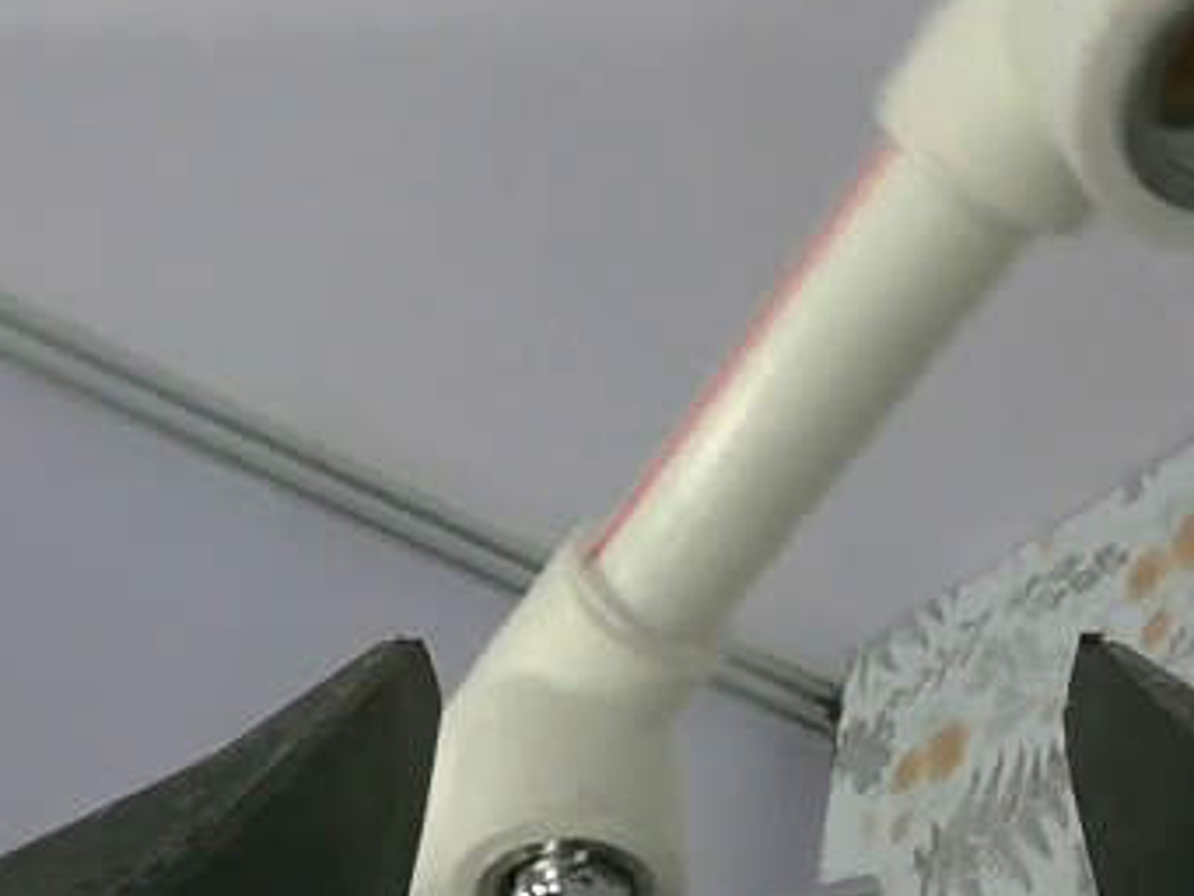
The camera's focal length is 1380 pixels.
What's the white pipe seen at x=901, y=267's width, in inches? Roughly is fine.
1 in
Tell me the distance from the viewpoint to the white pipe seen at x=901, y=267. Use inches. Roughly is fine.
7 in
